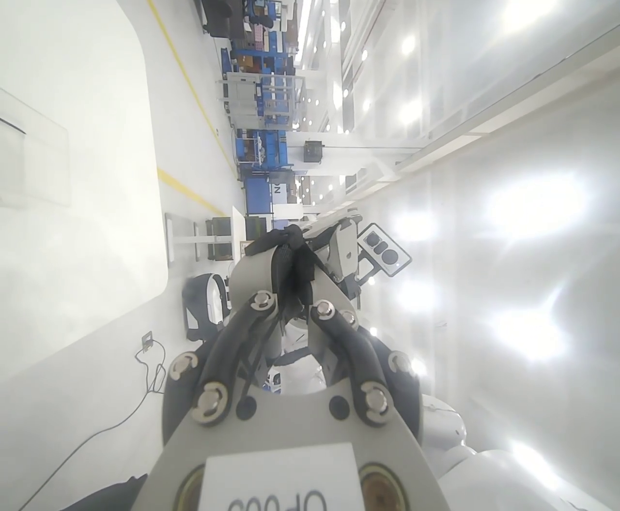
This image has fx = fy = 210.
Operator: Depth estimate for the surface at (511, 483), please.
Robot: Somewhere near 266 millimetres.
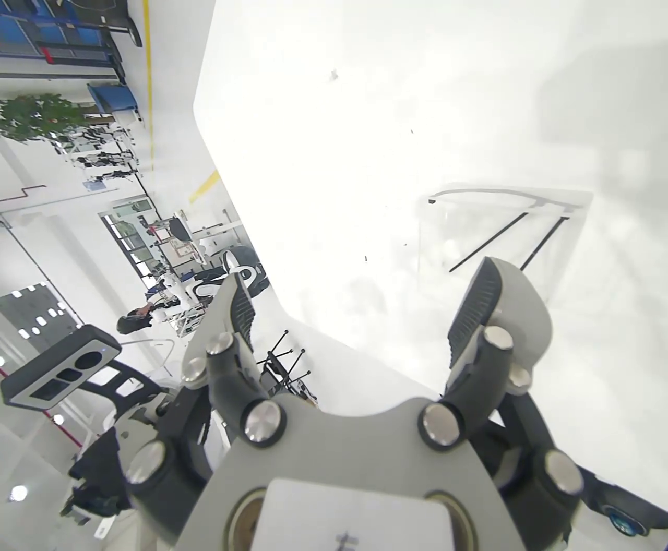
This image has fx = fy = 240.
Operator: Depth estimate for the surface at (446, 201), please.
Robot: Somewhere near 199 millimetres.
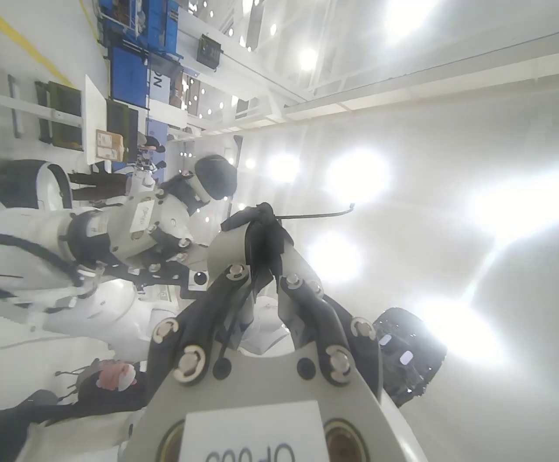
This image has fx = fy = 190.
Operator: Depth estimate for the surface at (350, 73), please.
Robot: Somewhere near 2502 millimetres.
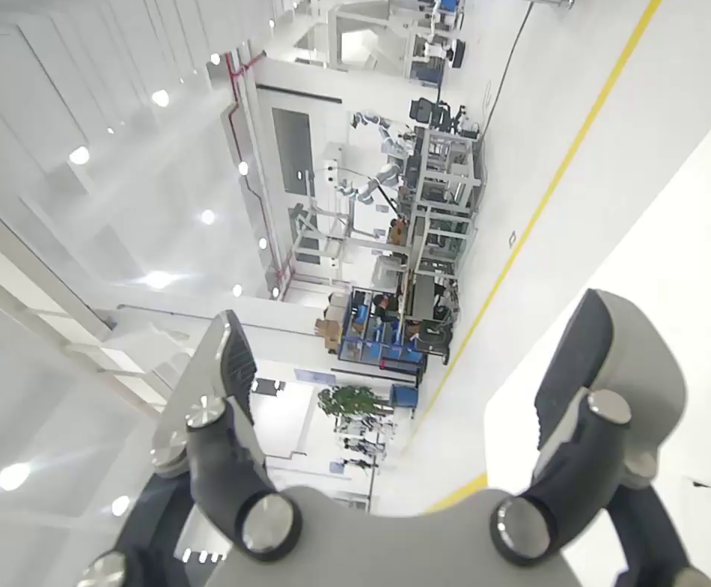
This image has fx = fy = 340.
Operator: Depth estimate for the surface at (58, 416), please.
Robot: Somewhere near 5079 millimetres.
